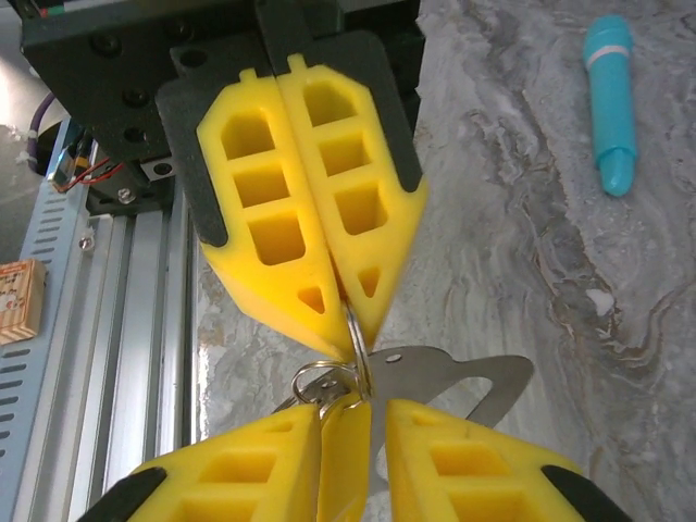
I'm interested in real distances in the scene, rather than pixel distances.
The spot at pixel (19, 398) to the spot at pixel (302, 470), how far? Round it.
roughly 30 centimeters
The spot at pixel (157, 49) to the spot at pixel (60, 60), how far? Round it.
roughly 2 centimeters
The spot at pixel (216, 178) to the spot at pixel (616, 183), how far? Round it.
roughly 36 centimeters
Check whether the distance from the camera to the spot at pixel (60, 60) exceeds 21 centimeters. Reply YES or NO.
NO
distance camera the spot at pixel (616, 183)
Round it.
roughly 35 centimeters
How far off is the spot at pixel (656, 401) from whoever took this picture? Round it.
roughly 27 centimeters
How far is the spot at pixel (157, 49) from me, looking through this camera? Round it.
roughly 10 centimeters
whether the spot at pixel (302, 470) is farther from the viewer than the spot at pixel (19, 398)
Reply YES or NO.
NO
